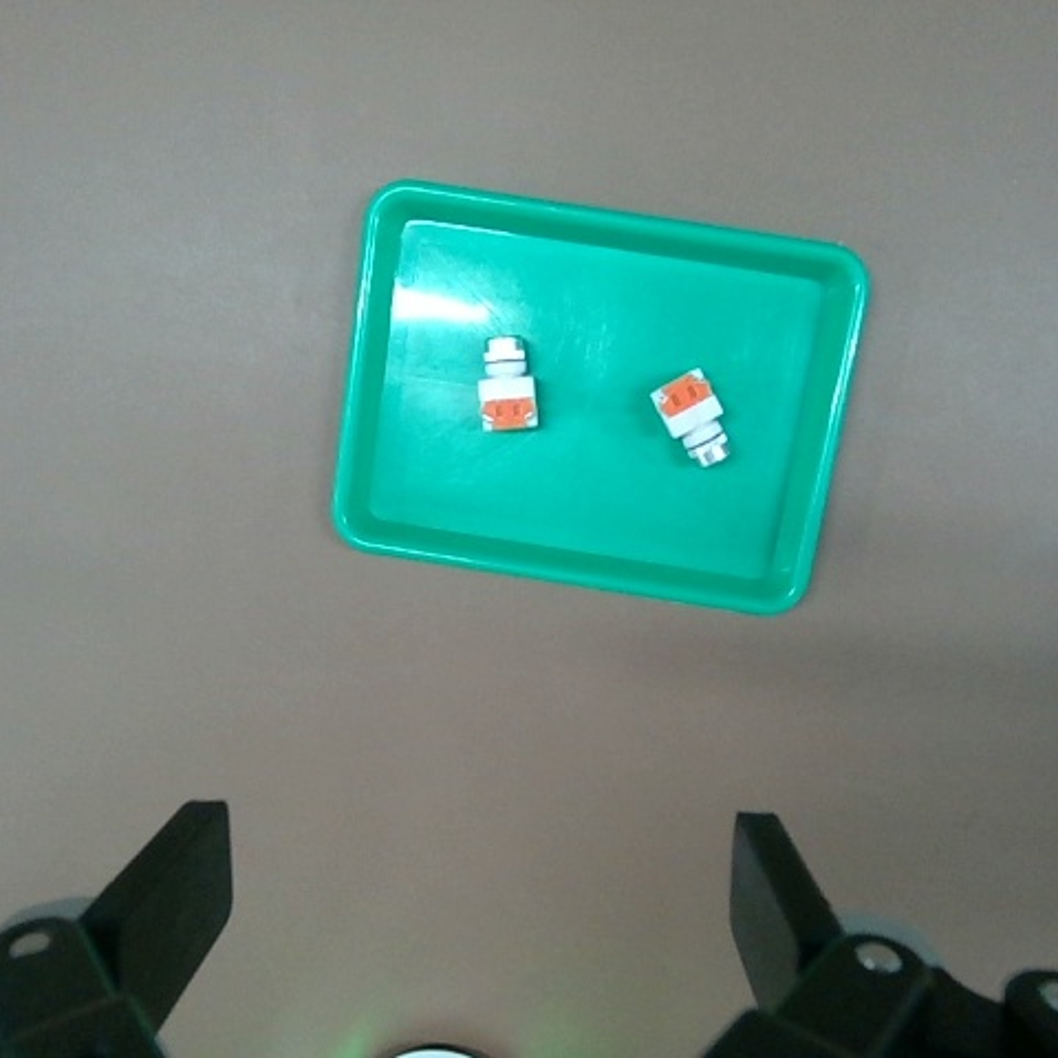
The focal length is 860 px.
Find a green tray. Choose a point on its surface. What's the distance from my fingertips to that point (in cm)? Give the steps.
Where the fingertips would meet: pixel (482, 861), depth ≈ 16.4 cm
Green tray: pixel (620, 303), depth ≈ 59.0 cm
Forward = object depth - fingertip depth = 59.0 - 16.4 = 42.6 cm
Right of the fingertips ≈ 6.9 cm
Down from the fingertips ≈ -22.5 cm
Distance = √(forward² + right² + down²) = √(42.6² + 6.9² + (-22.5)²) = 48.7 cm
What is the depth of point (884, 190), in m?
0.570
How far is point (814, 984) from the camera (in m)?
0.101
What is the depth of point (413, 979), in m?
0.686
